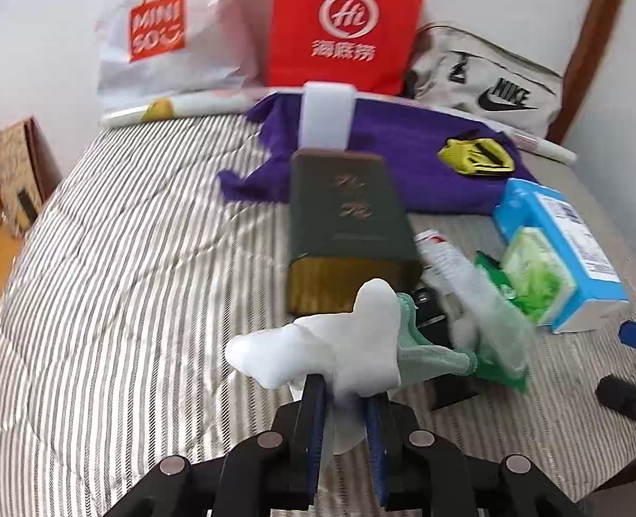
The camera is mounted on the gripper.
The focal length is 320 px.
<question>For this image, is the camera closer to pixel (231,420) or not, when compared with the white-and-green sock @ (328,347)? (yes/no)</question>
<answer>no</answer>
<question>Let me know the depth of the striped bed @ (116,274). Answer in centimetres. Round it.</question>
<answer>22 cm</answer>
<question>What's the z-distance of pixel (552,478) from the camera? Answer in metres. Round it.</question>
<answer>0.14 m</answer>
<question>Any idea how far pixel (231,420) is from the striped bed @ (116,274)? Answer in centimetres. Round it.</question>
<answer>16 cm</answer>
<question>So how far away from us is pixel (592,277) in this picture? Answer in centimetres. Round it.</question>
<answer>19 cm</answer>
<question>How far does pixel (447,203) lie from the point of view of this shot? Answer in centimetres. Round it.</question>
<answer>30 cm</answer>
